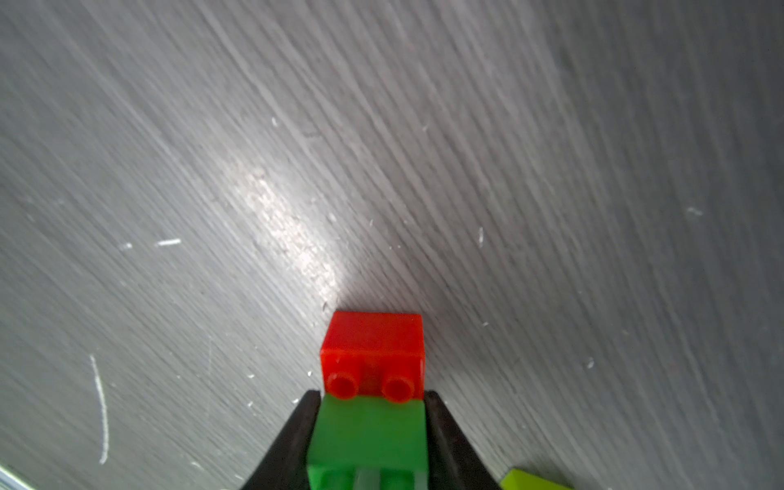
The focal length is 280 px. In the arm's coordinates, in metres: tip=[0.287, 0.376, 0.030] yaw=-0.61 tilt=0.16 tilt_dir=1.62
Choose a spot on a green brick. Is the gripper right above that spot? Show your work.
Green brick: pixel (368, 441)
Where the gripper would land: (384, 372)
Offset right in the image ≈ -0.001 m
Offset up in the image ≈ 0.007 m (as if seen from straight overhead; perspective puts the point's pixel below the landing spot)
Image right, in the arm's axes = (cos(yaw), sin(yaw)) = (cos(-0.61), sin(-0.61)) = (0.820, -0.573)
Image up, in the arm's axes = (-sin(yaw), cos(yaw)) = (0.573, 0.820)
Move = offset right × image right + offset up × image up = -0.001 × (0.820, -0.573) + 0.007 × (0.573, 0.820) = (0.003, 0.006) m
New position = tip + move = (0.287, 0.376) + (0.003, 0.006) = (0.290, 0.382) m
Length of the move = √(0.003² + 0.006²) = 0.007 m
Lined up (within 0.02 m)? 0.007 < 0.02, so yes
